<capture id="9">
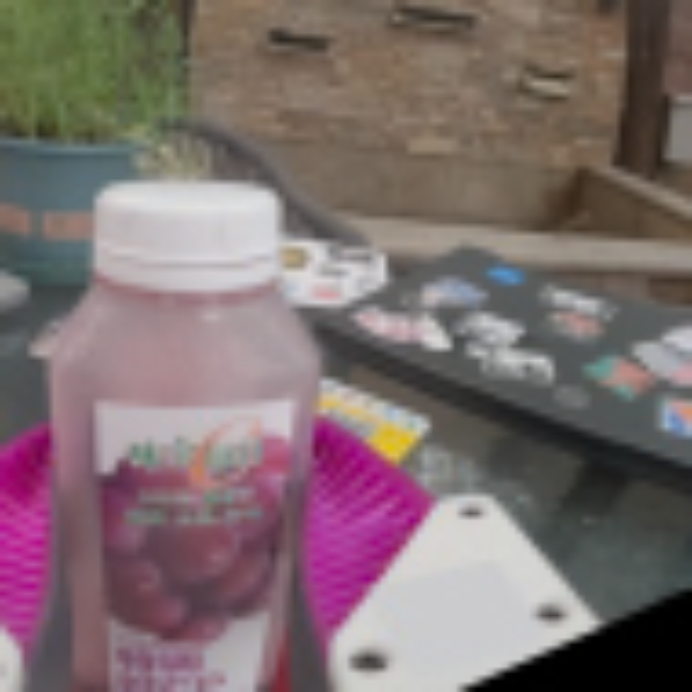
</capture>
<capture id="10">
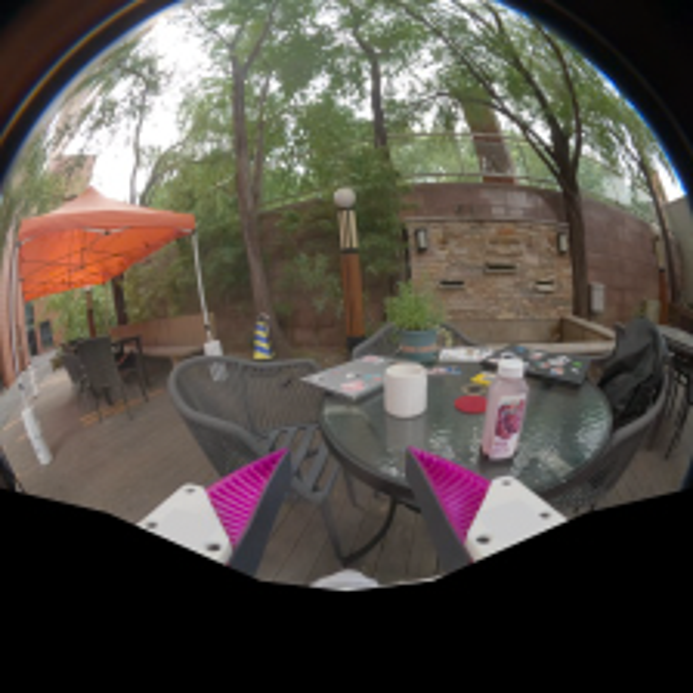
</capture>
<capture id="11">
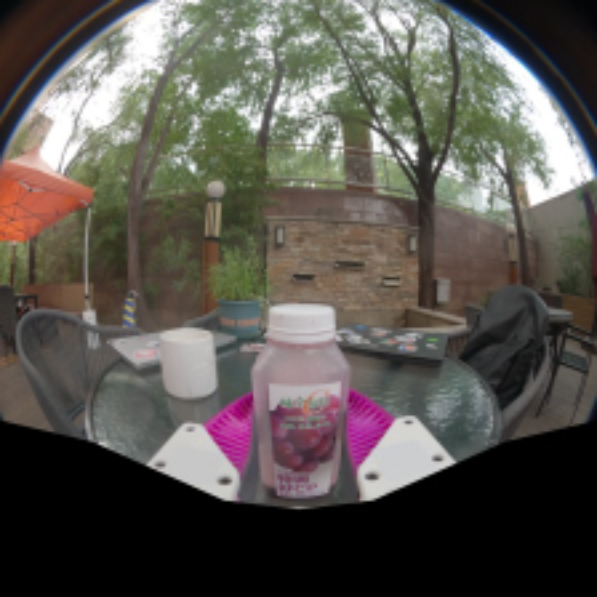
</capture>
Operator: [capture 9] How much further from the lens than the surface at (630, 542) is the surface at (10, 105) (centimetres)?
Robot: Close to 10.0 cm.
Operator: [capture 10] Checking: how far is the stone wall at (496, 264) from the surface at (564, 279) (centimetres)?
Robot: Approximately 126.1 cm.
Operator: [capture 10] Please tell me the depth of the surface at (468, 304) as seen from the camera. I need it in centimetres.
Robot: Around 336.2 cm.
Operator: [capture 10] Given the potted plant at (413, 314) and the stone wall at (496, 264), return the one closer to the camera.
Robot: The potted plant is the nearer one.
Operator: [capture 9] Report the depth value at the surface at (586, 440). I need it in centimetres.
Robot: Maybe 36.1 cm.
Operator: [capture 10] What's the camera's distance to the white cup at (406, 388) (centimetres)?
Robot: That's 54.9 cm.
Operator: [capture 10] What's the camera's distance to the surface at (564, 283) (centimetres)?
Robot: Somewhere near 298.4 cm.
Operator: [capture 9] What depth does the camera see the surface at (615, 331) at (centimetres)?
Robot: I'd estimate 48.4 cm.
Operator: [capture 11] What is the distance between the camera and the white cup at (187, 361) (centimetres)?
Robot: Roughly 30.2 cm.
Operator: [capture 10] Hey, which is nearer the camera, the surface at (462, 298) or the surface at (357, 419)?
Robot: Pretty sure it's the surface at (357, 419).
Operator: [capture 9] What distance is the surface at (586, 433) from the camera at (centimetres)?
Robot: I'd say 36.0 cm.
